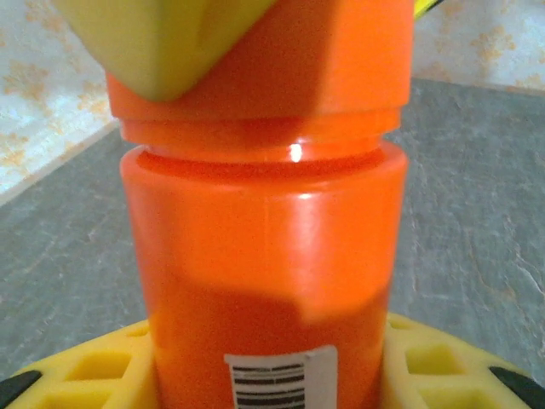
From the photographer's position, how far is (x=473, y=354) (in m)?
0.06

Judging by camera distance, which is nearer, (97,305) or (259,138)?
(259,138)

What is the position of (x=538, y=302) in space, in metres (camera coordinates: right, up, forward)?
(0.212, -0.076, 0.260)

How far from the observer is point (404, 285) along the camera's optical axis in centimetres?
28.2

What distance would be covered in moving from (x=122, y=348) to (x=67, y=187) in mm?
429

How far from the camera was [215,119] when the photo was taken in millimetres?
45

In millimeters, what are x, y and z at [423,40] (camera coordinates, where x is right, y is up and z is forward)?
(257, 272, 549)

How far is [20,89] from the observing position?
1.425 feet

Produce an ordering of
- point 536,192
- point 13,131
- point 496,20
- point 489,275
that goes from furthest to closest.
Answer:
point 496,20 > point 13,131 > point 536,192 > point 489,275

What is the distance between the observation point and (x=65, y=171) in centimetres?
45.3

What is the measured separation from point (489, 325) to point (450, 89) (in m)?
0.37

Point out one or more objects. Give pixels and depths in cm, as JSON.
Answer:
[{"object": "orange bottle", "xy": [265, 247], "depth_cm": 4.7}]

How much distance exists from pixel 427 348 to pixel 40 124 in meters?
0.55

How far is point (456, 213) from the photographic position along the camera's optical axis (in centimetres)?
33.0

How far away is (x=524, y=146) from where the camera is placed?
389 millimetres

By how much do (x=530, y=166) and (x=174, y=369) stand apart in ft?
1.43

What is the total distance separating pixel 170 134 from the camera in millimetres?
49

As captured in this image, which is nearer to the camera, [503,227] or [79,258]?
[503,227]
